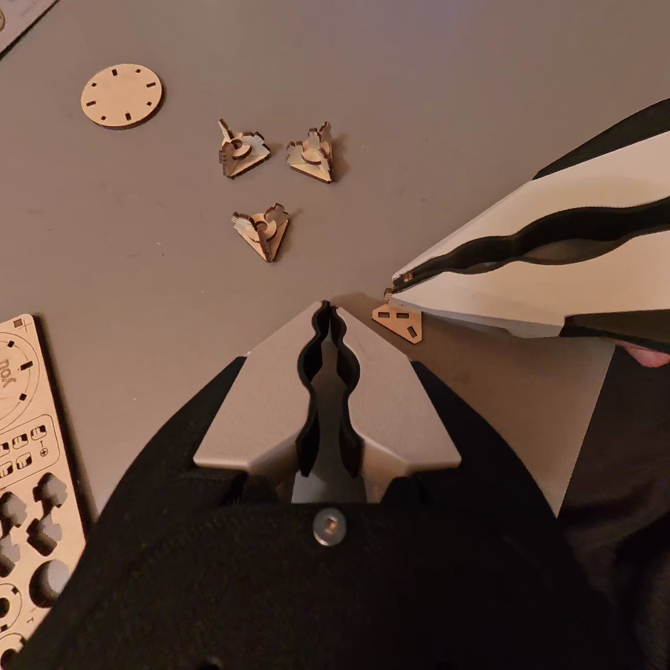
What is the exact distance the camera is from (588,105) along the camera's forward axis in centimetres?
18.4

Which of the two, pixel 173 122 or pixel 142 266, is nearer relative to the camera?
pixel 142 266

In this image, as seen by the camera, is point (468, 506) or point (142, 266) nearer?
point (468, 506)

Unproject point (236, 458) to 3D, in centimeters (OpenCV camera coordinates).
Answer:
(-2.3, 2.9, 6.5)

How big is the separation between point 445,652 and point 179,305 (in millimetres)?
168

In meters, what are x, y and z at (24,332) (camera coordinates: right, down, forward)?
(-0.166, -0.001, 0.151)

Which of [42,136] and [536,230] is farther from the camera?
[42,136]

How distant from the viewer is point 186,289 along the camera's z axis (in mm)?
160

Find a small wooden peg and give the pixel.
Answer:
(388, 294)

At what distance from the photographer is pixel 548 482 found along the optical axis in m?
0.135

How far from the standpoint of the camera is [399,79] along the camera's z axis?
0.629 feet

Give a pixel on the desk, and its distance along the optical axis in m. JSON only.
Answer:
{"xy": [435, 109], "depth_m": 0.186}

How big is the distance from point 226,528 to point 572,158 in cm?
15.3

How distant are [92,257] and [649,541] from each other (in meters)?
0.323

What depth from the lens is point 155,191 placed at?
174mm

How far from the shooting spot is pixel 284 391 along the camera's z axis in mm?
83

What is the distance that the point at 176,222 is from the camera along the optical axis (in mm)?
169

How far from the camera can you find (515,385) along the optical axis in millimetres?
146

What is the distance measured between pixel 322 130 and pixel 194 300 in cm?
12.2
